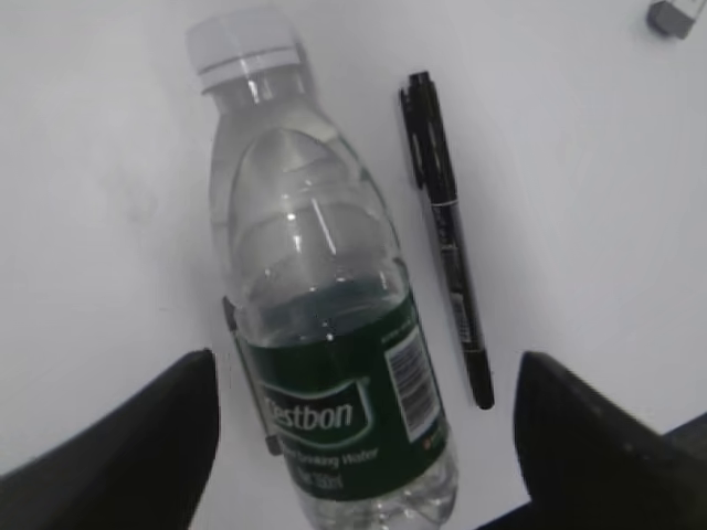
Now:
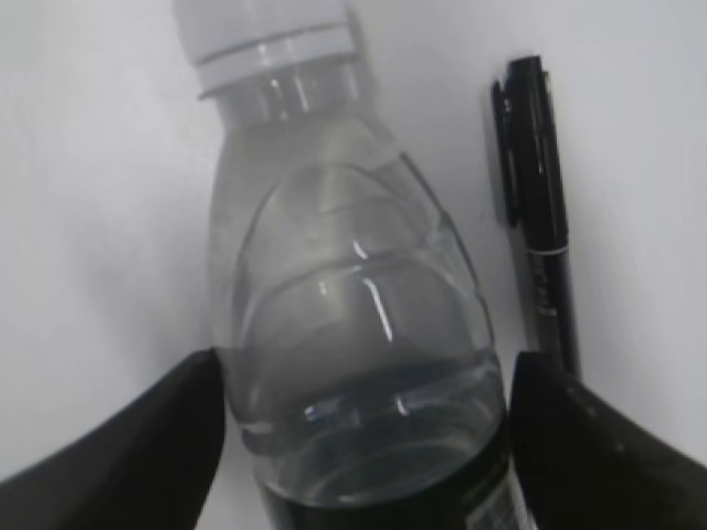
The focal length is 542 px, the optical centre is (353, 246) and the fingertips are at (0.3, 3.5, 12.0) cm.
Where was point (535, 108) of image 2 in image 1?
[427, 105]
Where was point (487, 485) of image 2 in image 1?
[399, 334]
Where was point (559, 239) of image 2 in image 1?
[450, 194]
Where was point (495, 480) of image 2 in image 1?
[404, 333]
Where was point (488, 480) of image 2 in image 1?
[399, 332]
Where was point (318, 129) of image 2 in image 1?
[279, 109]
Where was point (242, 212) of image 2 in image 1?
[231, 159]
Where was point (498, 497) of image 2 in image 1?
[407, 345]
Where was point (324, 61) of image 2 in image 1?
[281, 68]
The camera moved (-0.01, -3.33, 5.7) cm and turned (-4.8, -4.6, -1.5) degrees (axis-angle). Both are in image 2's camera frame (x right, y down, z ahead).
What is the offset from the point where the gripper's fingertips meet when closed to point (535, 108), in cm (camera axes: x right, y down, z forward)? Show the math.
Match in image 1: (427, 105)
Lens distortion: small
Corrected for the turn = (427, 105) rotated by (4.8, 4.6, 1.5) degrees = (479, 55)
Parallax in x = 479 - 535 = -56 px
Pixels from centre = 479 - 353 = 126 px
Depth = (focal length * move right - pixels from centre * move ahead) / parallax = (542 * (-0.01) - 126 * 5.7) / (-56) = (-5.42 - 718.2) / (-56) = -723.62 / (-56) = 12.9 cm
Right of the camera = (x - centre x) * depth / focal length = (535 - 353) * 12.9 / 542 = 4.3 cm
Down from the camera = (y - centre y) * depth / focal length = (108 - 246) * 12.9 / 542 = -3.3 cm
From the fingertips = (right, down, depth) - fingertips = (4.3, -3.3, 12.9) - (0.3, 3.5, 12.0) = (4.0, -6.8, 0.9) cm
If I closed now, would that point be between the fingertips? no
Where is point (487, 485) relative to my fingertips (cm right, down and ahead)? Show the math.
Match in image 1: (399, 334)
Lens distortion: small
Corrected for the turn = (399, 334) rotated by (4.8, 4.6, 1.5) degrees = (441, 290)
Parallax in y = 290 - 485 = -195 px
Pixels from centre = 290 - 246 = 44 px
Depth = (focal length * move down - pixels from centre * move ahead) / parallax = (542 * (-3.33) - 44 * 5.7) / (-195) = (-1804.86 - 250.8) / (-195) = -2055.66 / (-195) = 10.5 cm
Right of the camera = (x - centre x) * depth / focal length = (487 - 353) * 10.5 / 542 = 2.6 cm
Down from the camera = (y - centre y) * depth / focal length = (485 - 246) * 10.5 / 542 = 4.6 cm
From the fingertips = (right, down, depth) - fingertips = (2.6, 4.6, 10.5) - (0.3, 3.5, 12.0) = (2.3, 1.1, -1.5) cm
If I closed now, would that point be between the fingertips? maybe
